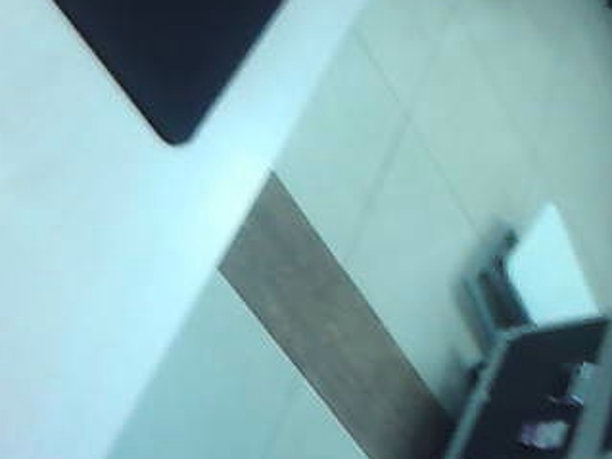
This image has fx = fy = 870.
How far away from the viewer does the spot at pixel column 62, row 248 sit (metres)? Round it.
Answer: Roughly 0.35 metres
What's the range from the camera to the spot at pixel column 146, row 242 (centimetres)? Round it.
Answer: Roughly 39 centimetres
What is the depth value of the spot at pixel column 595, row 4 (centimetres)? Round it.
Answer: Roughly 447 centimetres
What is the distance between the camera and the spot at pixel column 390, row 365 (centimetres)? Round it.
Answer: Roughly 213 centimetres
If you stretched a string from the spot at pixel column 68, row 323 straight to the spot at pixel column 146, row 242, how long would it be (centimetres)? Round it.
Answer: Roughly 6 centimetres
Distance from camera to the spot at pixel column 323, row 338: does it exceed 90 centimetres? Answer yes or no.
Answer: Yes
